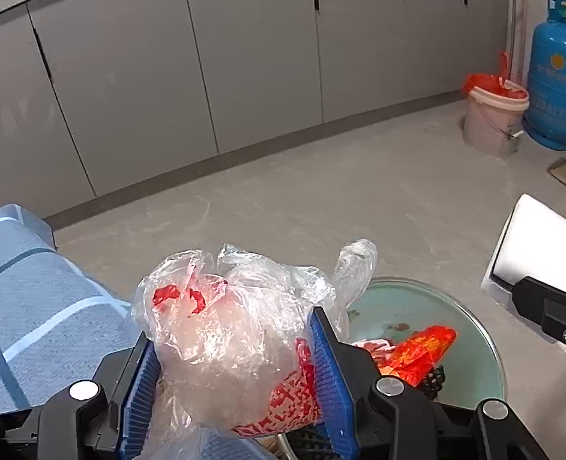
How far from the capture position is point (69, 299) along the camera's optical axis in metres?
0.244

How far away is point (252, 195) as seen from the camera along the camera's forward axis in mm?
1148

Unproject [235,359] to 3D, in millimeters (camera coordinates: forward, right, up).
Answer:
(93, -12, -34)

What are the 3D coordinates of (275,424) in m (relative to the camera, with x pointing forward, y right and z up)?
(0.103, -0.001, -0.060)

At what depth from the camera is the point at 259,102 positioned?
1.149m

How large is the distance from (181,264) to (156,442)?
5.4 centimetres

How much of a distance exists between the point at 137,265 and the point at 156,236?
0.113m

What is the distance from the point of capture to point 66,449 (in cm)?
4.9

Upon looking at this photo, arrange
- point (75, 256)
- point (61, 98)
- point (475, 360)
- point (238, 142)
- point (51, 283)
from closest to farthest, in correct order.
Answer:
point (51, 283)
point (475, 360)
point (61, 98)
point (75, 256)
point (238, 142)

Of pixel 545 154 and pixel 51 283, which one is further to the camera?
pixel 545 154

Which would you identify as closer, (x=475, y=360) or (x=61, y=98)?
(x=475, y=360)

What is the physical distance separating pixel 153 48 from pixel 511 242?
3.295ft

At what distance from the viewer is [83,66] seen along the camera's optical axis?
820 mm

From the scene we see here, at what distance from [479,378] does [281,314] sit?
0.998 feet

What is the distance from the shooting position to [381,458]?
6.4cm

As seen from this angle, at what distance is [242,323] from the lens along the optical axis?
9.9 cm

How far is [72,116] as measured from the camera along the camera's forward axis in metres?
0.883

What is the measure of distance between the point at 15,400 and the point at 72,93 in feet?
3.019

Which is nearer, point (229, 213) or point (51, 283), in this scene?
point (51, 283)

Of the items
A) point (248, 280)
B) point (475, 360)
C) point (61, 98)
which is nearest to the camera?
point (248, 280)

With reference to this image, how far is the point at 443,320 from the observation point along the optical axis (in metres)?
0.344

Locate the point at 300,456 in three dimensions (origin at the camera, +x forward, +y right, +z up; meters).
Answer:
(0.265, 0.020, -0.185)

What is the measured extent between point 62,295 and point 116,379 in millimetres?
217
